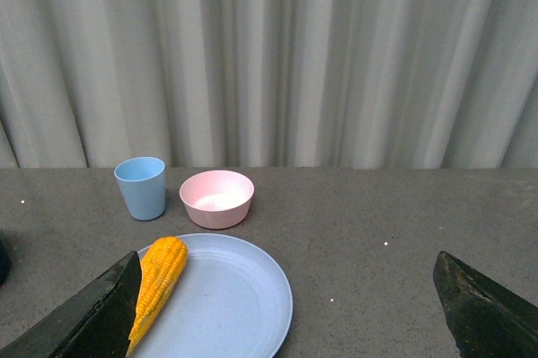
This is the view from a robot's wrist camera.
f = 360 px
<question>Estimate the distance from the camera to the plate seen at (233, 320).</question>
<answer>0.403m</answer>
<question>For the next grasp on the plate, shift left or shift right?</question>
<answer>left</answer>
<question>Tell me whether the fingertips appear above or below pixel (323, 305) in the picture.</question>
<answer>above</answer>
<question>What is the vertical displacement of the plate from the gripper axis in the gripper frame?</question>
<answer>0.270m down</answer>
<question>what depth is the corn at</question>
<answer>0.409m</answer>
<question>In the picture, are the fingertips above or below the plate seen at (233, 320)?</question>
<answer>above</answer>
